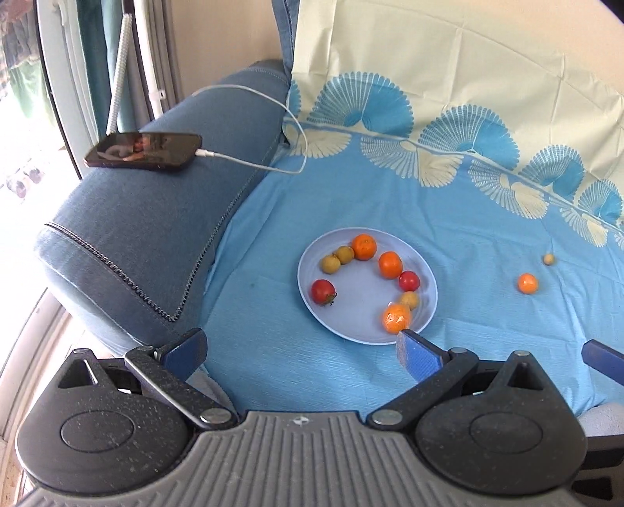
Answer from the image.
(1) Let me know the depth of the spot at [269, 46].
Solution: Approximately 735 millimetres.
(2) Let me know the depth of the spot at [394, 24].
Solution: Approximately 501 millimetres.
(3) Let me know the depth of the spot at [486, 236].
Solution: Approximately 496 millimetres.
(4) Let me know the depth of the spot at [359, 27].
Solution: Approximately 522 millimetres.
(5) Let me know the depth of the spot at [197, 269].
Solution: Approximately 358 millimetres.
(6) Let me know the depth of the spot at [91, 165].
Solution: Approximately 286 millimetres.
